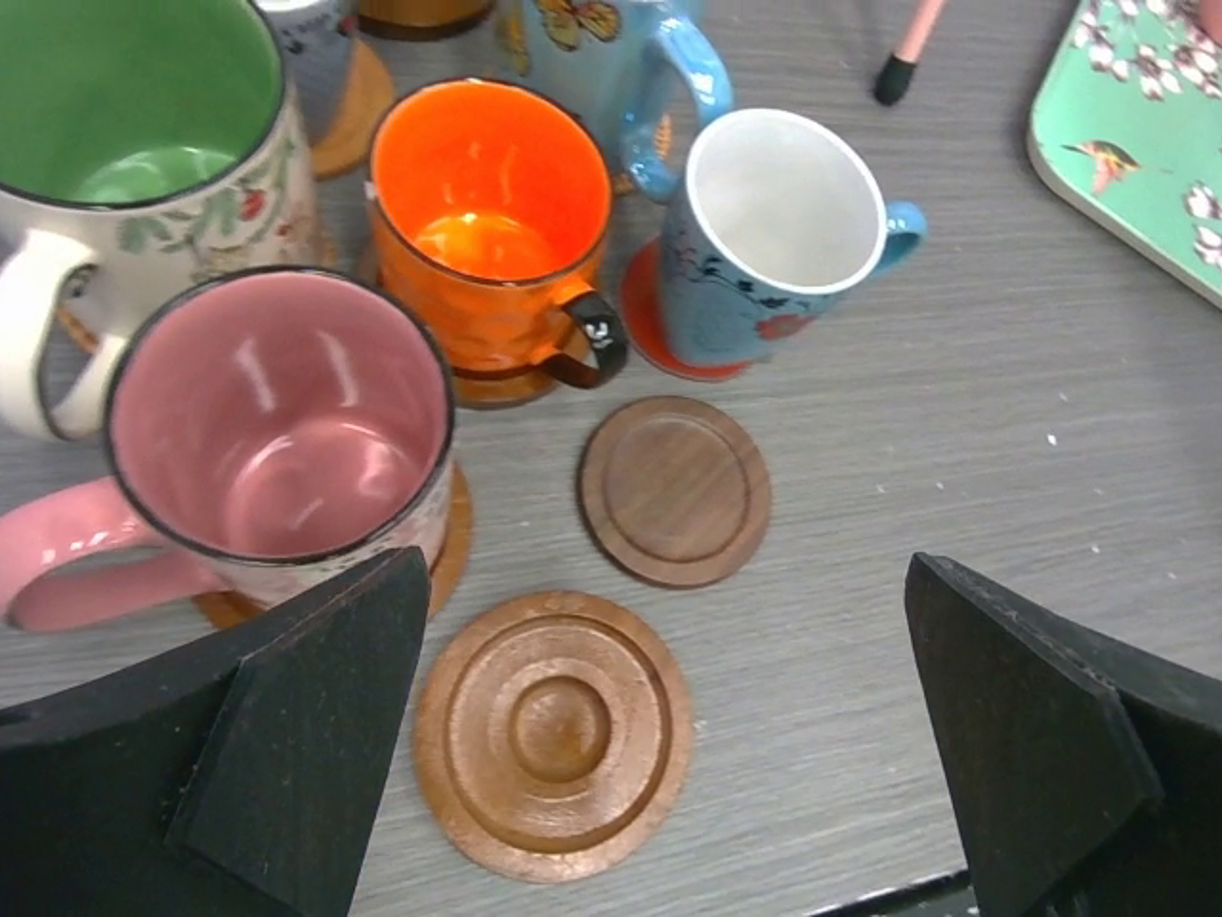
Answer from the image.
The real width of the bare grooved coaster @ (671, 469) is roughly 0.09 meters.
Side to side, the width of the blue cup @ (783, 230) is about 0.10 meters.
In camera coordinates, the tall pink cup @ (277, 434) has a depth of 0.30 meters.
